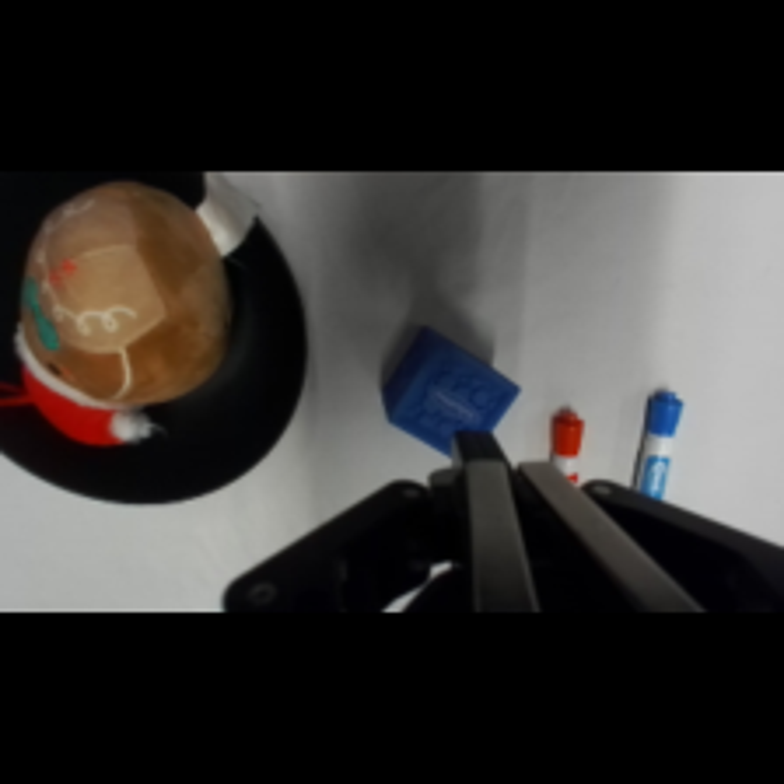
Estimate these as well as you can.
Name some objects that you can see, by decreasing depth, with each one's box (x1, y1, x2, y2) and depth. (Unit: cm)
1. blue marker: [637, 392, 682, 500], 29.5 cm
2. red marker: [553, 410, 584, 483], 29.3 cm
3. black bowl: [0, 172, 308, 504], 25.6 cm
4. blue box: [385, 329, 522, 455], 23.7 cm

